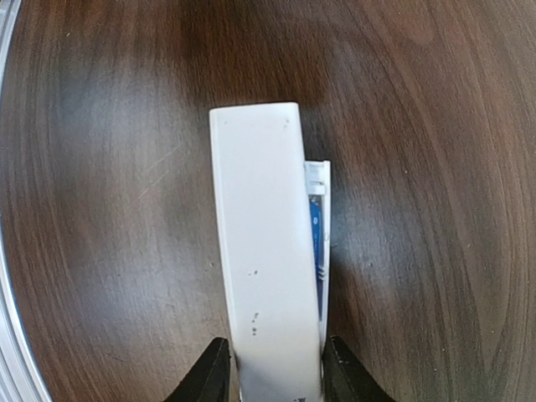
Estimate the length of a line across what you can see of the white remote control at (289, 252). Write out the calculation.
Real size ≈ 3.5 cm
Edge pixels: (220, 257), (329, 250)
Size in pixels = √((329 − 220)² + (257 − 250)²) = 109 px
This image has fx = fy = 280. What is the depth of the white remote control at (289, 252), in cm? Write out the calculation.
Distance from the camera = focal length × real size / size in pixels = 280 × 3.5 / 109 = 9.0 cm
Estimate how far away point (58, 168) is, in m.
0.122
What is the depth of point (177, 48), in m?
0.122
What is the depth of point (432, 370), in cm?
10.9
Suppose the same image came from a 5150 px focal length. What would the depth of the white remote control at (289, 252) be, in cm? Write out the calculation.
Distance from the camera = focal length × real size / size in pixels = 5150 × 3.5 / 109 = 165.4 cm
